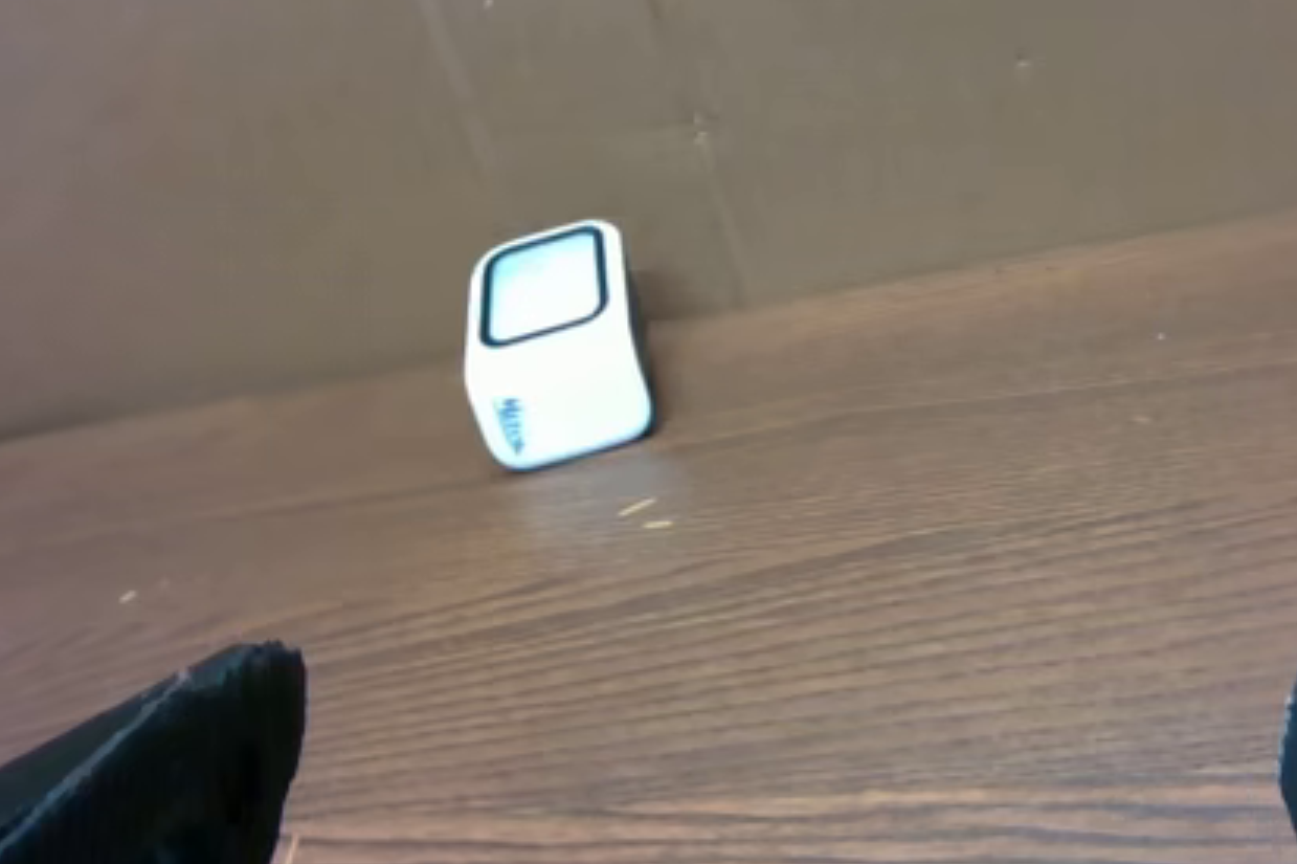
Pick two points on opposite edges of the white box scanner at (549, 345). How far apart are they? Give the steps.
Real size ~ 9.2 cm
Edge pixels: (467, 362), (637, 329)
Size in the image = sqrt((637 - 467)**2 + (362 - 329)**2) = 173 px
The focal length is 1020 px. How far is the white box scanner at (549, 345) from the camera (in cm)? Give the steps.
Distance from the camera = focal length * real size / size in the image = 1020 * 9.2 / 173 = 54.2 cm
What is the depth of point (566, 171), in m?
0.65
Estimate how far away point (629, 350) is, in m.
0.53
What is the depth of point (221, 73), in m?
0.66
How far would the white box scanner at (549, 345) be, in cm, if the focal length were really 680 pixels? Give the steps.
Distance from the camera = focal length * real size / size in the image = 680 * 9.2 / 173 = 36.2 cm
